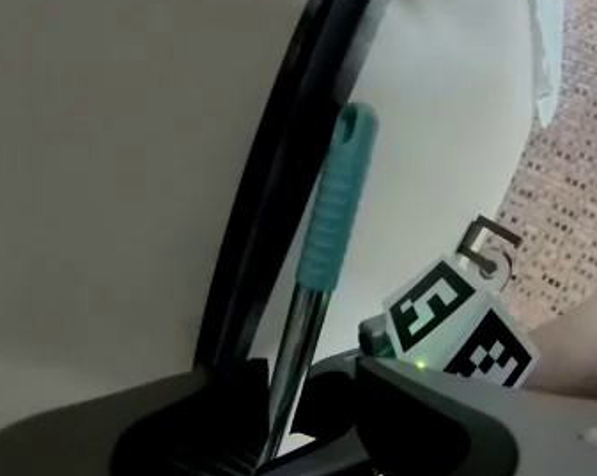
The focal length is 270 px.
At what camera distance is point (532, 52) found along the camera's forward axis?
0.36 meters

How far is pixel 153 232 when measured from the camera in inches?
4.17

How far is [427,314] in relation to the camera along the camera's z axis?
0.14 meters

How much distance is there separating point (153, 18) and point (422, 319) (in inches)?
7.24

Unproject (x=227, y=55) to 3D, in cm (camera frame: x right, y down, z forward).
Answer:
(-2.8, -7.0, 9.0)

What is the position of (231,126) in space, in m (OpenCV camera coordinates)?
(-0.029, -0.047, 0.106)

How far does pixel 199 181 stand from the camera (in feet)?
0.36

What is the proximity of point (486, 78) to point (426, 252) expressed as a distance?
9.51 inches

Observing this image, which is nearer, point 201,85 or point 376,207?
point 201,85

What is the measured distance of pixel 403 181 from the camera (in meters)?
0.22

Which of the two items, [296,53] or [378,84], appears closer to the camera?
[296,53]

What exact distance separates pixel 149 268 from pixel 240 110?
8.0 cm

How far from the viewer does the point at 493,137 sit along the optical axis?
35.9 cm

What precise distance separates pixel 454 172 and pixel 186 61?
317mm

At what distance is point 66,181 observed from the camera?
0.07 meters

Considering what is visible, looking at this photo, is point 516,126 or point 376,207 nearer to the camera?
point 376,207

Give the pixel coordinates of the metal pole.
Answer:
(294,360)

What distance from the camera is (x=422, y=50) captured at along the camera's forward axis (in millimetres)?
151
